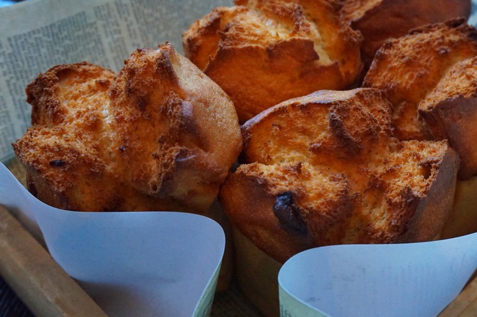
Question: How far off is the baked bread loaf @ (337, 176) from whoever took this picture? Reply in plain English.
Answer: Looks like 28.2 cm.

